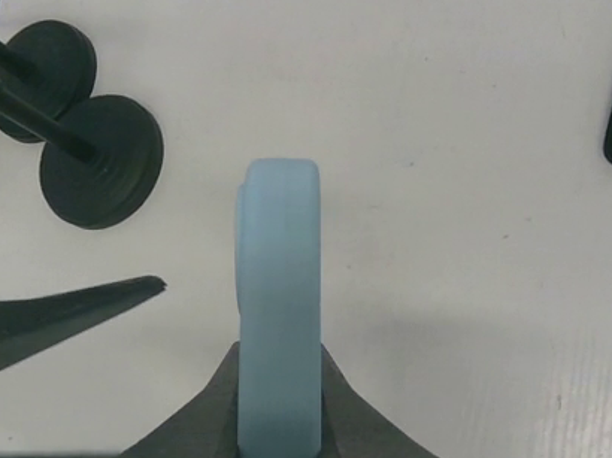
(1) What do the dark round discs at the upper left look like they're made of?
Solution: They look like they are made of dark plastic or painted metal.
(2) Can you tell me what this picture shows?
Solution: A light blue, rounded upright object is seen close up in front of a dark gripper, above a pale, slightly marked surface with dark round discs on rods at the upper left and a dark tapered piece at the left edge.
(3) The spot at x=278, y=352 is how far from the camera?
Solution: 8.9 centimeters.
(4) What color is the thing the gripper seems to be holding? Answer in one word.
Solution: Blue
